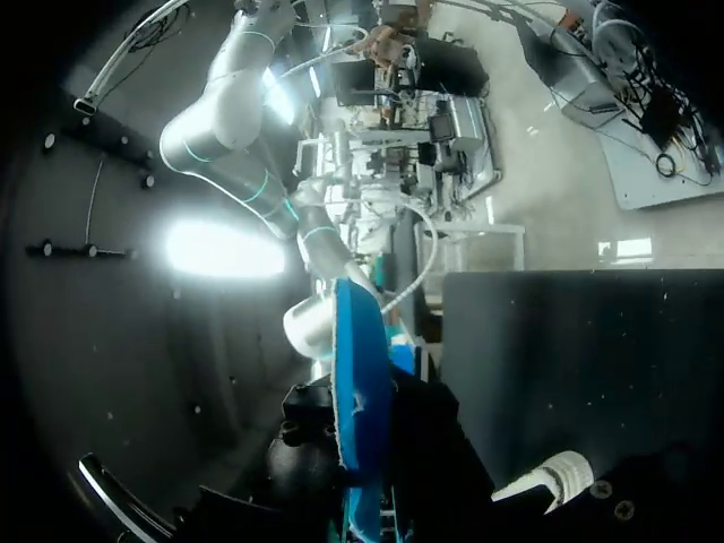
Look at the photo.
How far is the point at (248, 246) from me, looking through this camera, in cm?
314.8 cm or so.
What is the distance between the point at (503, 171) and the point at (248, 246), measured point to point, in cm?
approx 325.4 cm
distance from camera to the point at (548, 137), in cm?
81.6 cm from the camera.
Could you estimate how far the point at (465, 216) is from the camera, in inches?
I'd say 84.9 in.
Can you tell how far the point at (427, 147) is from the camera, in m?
Roughly 2.027 m from the viewpoint.
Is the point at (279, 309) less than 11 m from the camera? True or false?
True
